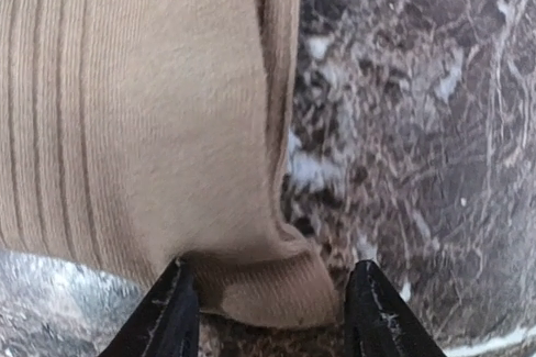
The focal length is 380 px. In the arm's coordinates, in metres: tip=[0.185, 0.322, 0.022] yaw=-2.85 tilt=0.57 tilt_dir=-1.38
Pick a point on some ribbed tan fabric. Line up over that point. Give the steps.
Ribbed tan fabric: at (130, 31)
Spot straight below the gripper: (271, 268)
Error right in the picture ≈ -0.035 m
Error up in the picture ≈ 0.060 m
Picture right, in the arm's axes = (cos(yaw), sin(yaw)) = (cos(-2.85), sin(-2.85)) = (-0.958, -0.287)
Picture up, in the arm's axes = (-sin(yaw), cos(yaw)) = (0.287, -0.958)
Move = error right * picture right + error up * picture up = -0.035 * (-0.958, -0.287) + 0.060 * (0.287, -0.958) = (0.051, -0.047) m
Goal = tip + move = (0.185, 0.322) + (0.051, -0.047) = (0.236, 0.275) m
Distance to move = sqrt(0.051^2 + (-0.047)^2) = 0.069 m
Lined up to begin with (within 0.02 m)? 0.069 >= 0.02, so no
